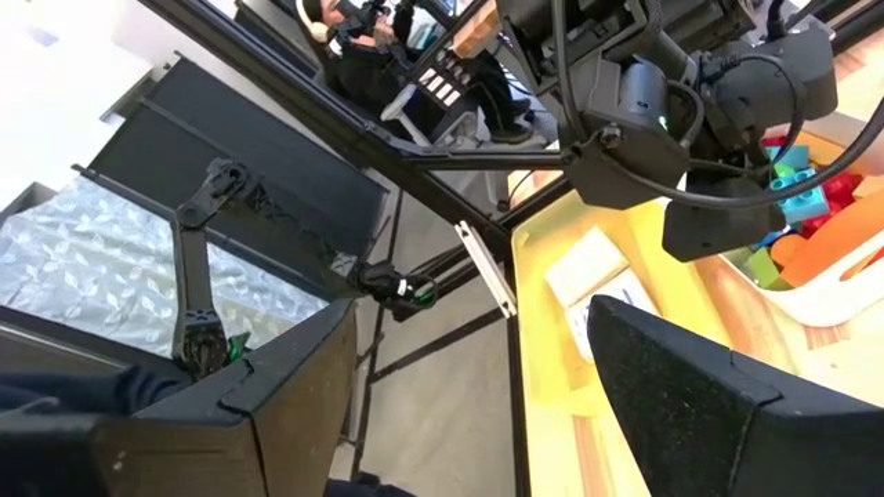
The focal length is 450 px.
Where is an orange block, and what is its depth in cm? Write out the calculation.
Pixel: (848, 229)
Opposite edges: (826, 224), (846, 253)
Apparent size = sqrt((846 - 826)^2 + (253 - 224)^2) = 35 px
Real size: about 2.3 cm
Depth = focal length * real size / apparent size = 450 * 2.3 / 35 = 29.6 cm
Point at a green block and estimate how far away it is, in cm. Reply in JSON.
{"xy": [760, 268], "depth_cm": 37.4}
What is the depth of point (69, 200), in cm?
217.7
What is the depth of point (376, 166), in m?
0.589
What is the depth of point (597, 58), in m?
0.246
